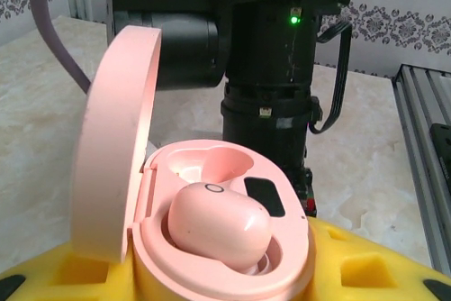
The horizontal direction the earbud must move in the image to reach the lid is left.
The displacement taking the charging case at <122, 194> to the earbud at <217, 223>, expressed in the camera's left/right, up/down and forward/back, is 1.7 centimetres right, 0.7 centimetres down and 0.5 centimetres forward.
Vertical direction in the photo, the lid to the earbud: down.
